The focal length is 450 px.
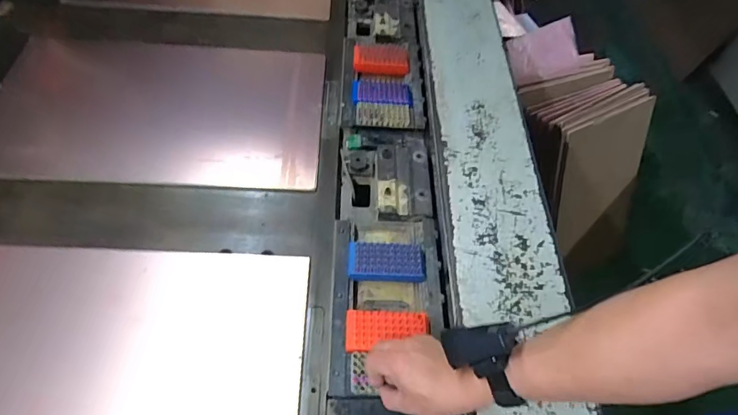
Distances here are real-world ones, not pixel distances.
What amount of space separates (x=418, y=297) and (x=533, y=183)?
26.4 cm

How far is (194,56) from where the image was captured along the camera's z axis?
0.985 metres

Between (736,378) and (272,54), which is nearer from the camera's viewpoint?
(736,378)

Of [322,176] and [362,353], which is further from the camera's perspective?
[322,176]

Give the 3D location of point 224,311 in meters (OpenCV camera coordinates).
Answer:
(-0.202, 0.146, 0.637)

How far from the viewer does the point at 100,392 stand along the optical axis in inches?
22.86

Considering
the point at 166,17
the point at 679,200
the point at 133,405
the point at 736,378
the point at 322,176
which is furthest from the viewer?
the point at 679,200

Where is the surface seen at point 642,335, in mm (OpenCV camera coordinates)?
(224, 104, 372)

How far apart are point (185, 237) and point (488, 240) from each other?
17.91 inches

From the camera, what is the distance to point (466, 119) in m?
0.811

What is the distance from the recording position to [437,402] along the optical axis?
0.492 metres

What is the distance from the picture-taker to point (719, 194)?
171.9 centimetres

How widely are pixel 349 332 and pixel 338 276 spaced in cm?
9.3

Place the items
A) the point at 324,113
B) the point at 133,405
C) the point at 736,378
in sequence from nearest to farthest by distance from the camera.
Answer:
the point at 736,378 → the point at 133,405 → the point at 324,113

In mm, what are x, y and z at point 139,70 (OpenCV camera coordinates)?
(-537, -321, 1064)

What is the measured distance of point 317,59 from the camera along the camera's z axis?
3.086 feet

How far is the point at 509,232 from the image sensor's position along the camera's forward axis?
0.685m

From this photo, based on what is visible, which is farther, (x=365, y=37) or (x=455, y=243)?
(x=365, y=37)

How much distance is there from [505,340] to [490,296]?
0.187 m

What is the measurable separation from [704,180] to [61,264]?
82.32 inches

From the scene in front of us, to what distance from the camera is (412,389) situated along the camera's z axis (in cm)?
49.6

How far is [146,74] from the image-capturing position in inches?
42.34

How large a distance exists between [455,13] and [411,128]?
32.1 cm
